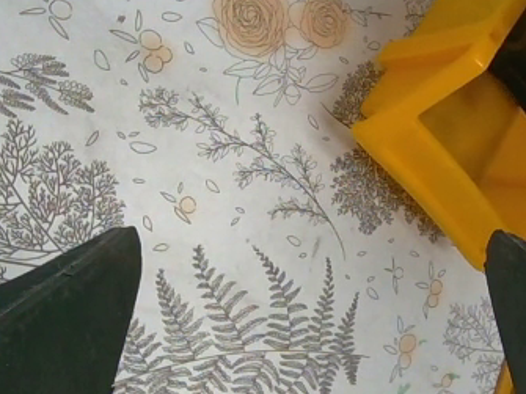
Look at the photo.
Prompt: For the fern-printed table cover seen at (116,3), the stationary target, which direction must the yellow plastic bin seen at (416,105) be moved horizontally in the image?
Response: Left

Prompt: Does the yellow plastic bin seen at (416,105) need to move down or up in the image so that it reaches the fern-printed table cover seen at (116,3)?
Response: Up

